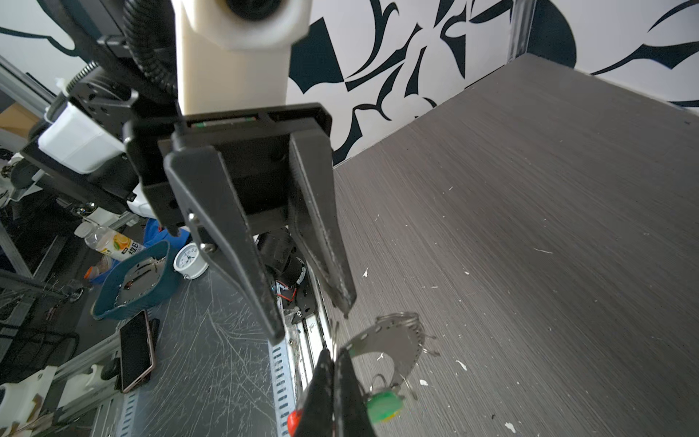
<question>Pixel (x=170, y=360) is how far from pixel (x=411, y=44) (inches)? No need to be exact. Return JSON.</question>
<answer>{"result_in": 36}</answer>
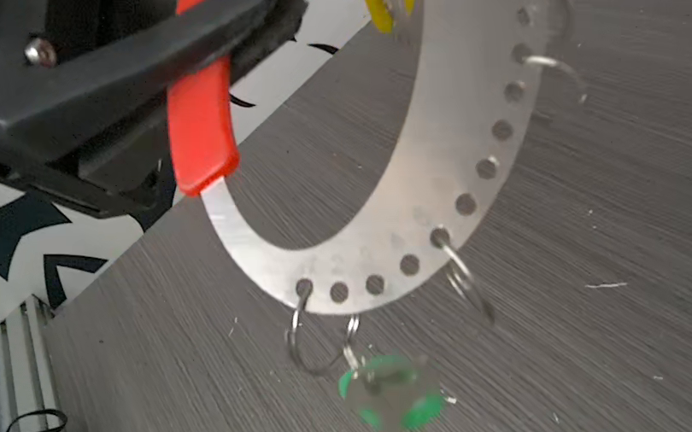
<question>Pixel (x=652, y=376) is how far from pixel (x=103, y=98) (inches)? No need to be exact. Return JSON.</question>
<answer>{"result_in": 12}</answer>
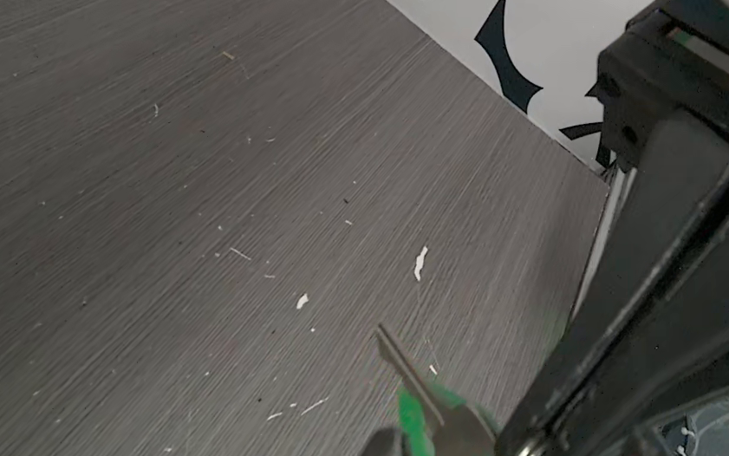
<question>Pixel (x=235, y=422) is how far from pixel (x=370, y=163) (inches)? No need to be exact. Return JSON.</question>
<answer>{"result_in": 10}</answer>
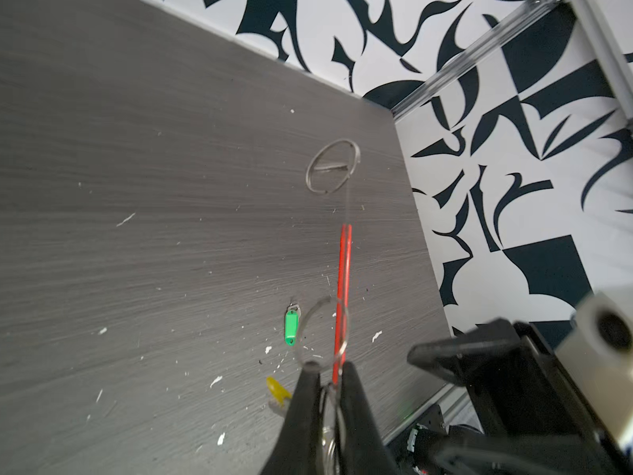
<question>Pixel (x=30, y=382) is how far from pixel (x=385, y=86) (inches)? No need to be exact. Return JSON.</question>
<answer>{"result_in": 33}</answer>
